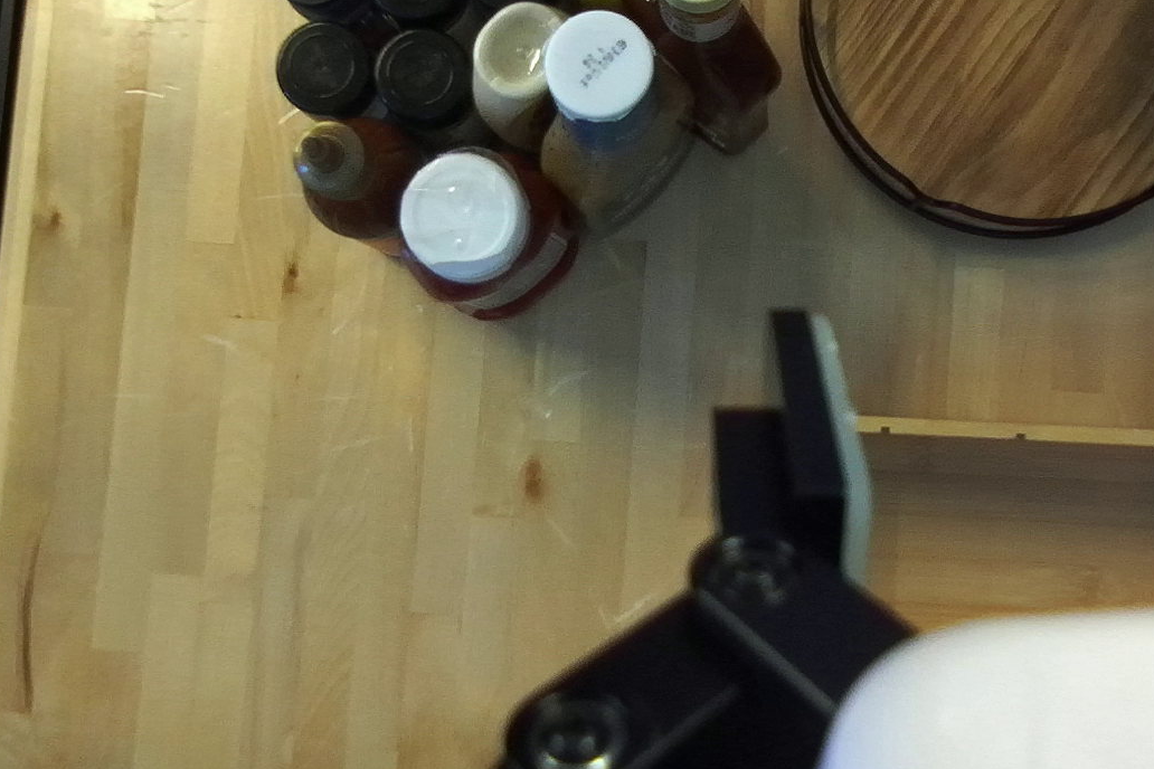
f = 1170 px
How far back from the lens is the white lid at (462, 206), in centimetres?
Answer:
From where the picture was taken, the white lid at (462, 206) is about 49.3 centimetres away.
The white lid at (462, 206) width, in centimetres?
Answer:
From the image, the width of the white lid at (462, 206) is estimated at 5.5 centimetres.
